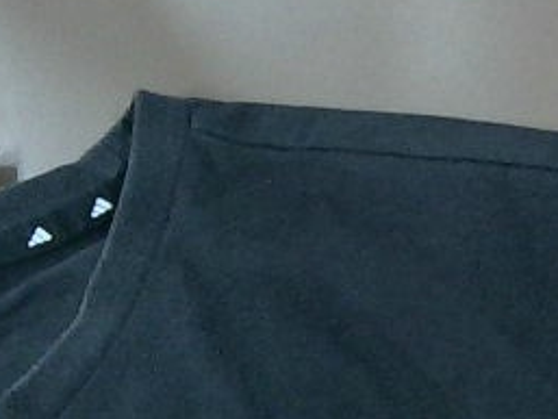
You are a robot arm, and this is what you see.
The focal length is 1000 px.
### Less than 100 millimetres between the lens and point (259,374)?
No.

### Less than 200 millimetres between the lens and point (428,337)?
No.

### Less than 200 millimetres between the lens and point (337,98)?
No.

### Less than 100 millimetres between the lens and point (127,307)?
No.

